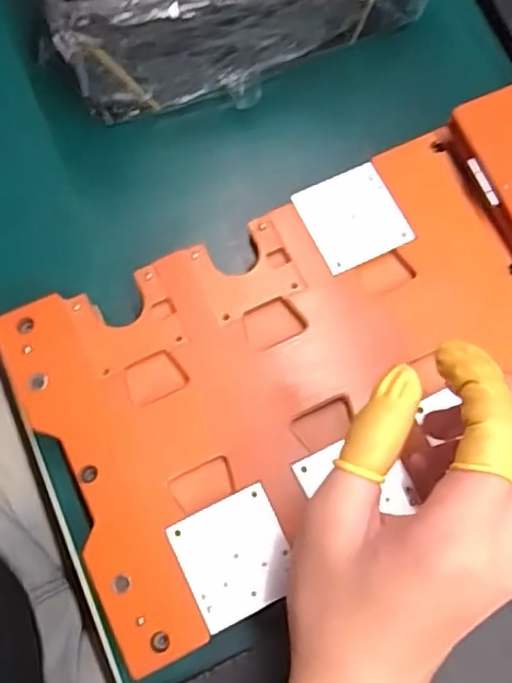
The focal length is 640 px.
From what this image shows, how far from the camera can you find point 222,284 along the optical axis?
0.309 m

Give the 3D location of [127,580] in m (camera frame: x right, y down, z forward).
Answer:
(-0.053, 0.100, 0.266)

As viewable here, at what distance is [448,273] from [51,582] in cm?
37.0

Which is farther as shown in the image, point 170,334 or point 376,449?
point 170,334

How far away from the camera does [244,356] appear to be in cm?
29.7

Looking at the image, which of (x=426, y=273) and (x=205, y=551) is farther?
(x=426, y=273)

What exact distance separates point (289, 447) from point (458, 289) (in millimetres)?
112

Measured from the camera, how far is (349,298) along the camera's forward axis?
30.7cm

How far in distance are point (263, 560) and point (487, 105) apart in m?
0.237

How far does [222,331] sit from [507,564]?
16.2cm

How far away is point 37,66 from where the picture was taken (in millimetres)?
377

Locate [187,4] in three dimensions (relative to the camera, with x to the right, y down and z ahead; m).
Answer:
(-0.031, -0.155, 0.309)

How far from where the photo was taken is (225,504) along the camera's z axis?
0.276m

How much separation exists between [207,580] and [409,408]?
0.381ft

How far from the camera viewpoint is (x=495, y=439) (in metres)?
0.193

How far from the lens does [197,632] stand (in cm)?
26.0

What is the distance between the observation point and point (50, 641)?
1.531 ft

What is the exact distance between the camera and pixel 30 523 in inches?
19.19

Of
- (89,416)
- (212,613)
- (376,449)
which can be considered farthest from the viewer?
(89,416)

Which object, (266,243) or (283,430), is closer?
(283,430)

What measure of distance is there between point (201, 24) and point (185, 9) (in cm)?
1.2

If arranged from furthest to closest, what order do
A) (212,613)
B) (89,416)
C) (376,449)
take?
(89,416)
(212,613)
(376,449)

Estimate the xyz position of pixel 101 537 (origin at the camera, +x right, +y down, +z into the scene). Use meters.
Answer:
(-0.065, 0.083, 0.271)
